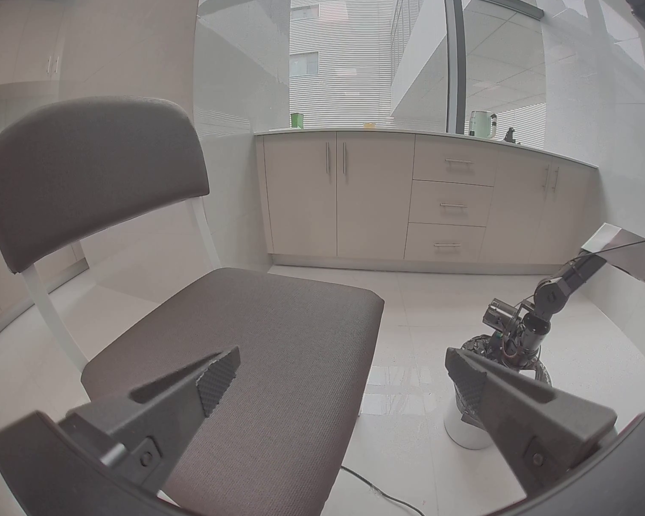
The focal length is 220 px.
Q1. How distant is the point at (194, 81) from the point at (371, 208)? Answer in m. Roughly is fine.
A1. approx. 0.92 m

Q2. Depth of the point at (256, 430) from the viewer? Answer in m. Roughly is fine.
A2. approx. 0.18 m

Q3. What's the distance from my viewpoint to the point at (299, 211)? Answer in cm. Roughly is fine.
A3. approx. 115 cm

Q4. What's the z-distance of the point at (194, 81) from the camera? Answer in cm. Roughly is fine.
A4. approx. 52 cm

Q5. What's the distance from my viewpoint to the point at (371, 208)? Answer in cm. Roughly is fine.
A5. approx. 108 cm

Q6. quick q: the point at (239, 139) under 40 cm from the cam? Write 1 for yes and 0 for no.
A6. 0

